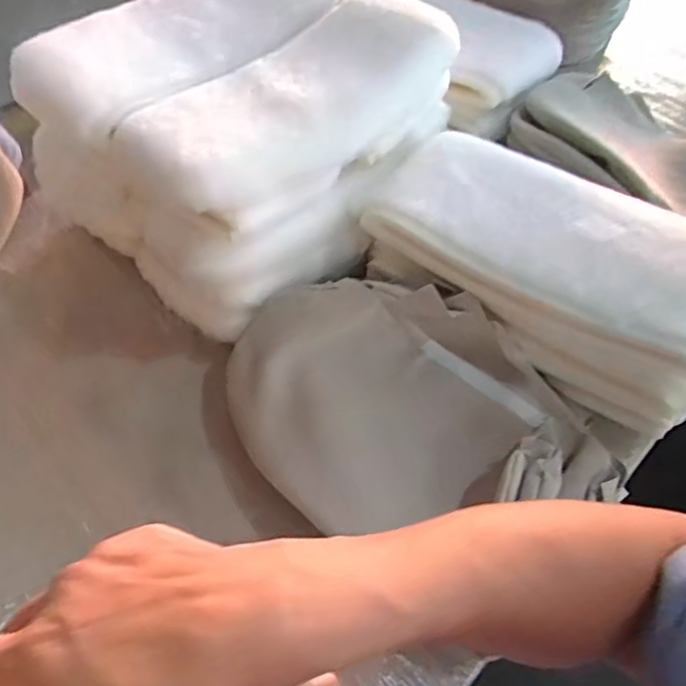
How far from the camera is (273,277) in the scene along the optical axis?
84.3 cm

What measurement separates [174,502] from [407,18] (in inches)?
27.50

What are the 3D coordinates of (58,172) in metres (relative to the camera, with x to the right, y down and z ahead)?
(-0.407, -0.245, 0.953)

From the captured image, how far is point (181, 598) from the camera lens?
262 millimetres

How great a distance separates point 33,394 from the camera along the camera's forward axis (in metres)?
0.882

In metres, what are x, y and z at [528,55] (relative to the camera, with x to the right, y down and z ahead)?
(0.293, -0.453, 1.016)

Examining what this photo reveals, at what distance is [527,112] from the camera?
38.20 inches

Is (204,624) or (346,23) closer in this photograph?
(204,624)

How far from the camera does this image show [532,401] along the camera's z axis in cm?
79.5

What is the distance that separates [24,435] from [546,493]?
655 mm

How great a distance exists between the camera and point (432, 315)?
2.667 feet

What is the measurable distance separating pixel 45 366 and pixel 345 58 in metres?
0.578

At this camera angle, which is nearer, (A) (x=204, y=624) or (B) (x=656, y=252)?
(A) (x=204, y=624)

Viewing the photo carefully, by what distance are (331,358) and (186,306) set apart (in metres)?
0.226

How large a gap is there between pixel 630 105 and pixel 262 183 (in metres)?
0.612

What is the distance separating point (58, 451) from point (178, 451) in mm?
151

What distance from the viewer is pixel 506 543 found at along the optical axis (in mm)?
308

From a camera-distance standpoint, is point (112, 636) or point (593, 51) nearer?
point (112, 636)

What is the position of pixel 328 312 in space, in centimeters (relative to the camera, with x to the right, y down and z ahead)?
(-1.7, -3.8, 82.7)

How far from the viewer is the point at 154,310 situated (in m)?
0.979

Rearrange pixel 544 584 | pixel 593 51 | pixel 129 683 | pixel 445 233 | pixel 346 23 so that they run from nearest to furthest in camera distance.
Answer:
pixel 129 683
pixel 544 584
pixel 445 233
pixel 346 23
pixel 593 51

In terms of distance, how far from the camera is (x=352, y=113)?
0.819 meters

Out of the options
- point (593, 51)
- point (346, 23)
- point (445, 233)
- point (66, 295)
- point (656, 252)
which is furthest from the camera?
point (593, 51)
